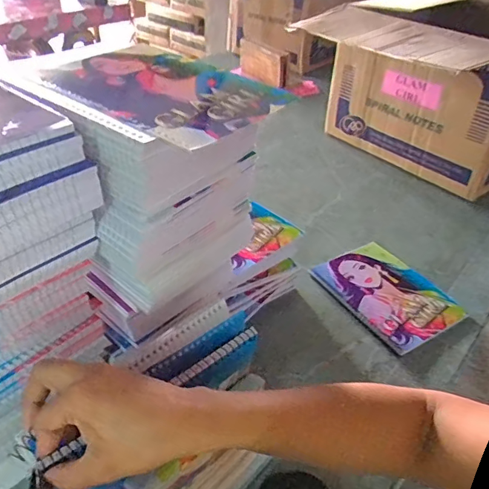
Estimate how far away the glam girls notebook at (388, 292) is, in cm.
69.5
